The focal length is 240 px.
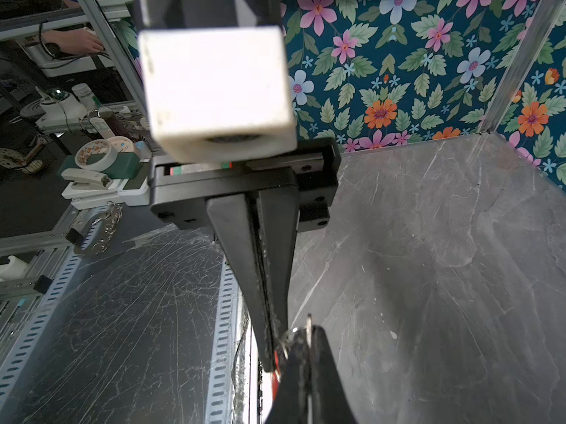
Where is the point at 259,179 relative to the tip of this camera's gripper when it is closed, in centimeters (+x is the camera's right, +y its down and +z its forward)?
(-2.0, -6.2, 2.3)

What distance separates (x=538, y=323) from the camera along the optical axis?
371 mm

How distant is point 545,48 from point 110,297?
1.17 meters

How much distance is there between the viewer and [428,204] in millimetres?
558

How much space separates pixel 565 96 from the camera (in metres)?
0.50

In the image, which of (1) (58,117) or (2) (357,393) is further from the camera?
(1) (58,117)

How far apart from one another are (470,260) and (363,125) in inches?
18.39

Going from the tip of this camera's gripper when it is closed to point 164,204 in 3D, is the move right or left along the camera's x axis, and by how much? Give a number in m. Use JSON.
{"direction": "left", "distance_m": 0.063}

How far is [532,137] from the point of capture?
1.956ft

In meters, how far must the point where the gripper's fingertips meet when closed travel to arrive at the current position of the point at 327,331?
0.37

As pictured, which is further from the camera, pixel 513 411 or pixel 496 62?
pixel 496 62

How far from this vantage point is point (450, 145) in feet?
2.22

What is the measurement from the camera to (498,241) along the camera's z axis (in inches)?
18.53

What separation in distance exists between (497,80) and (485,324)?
0.68 metres

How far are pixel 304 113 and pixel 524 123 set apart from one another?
0.64m

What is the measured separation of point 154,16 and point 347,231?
0.54 m

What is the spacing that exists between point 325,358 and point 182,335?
18.37 inches

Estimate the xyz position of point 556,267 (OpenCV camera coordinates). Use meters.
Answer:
(0.542, 0.105, 0.417)

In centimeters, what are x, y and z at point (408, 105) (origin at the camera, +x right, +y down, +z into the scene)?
(39.0, -31.0, 68.8)

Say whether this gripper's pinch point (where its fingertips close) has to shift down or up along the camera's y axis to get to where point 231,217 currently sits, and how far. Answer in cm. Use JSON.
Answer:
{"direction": "up", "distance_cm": 4.5}

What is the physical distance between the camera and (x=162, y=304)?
1.668 feet

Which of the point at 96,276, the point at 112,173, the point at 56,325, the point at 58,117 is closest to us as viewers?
the point at 56,325

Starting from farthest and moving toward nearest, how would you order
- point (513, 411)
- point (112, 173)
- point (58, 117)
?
point (58, 117), point (112, 173), point (513, 411)

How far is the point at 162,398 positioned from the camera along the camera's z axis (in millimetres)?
410

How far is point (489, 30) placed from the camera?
548mm

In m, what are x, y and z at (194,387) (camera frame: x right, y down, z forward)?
(-0.140, 0.265, 0.412)
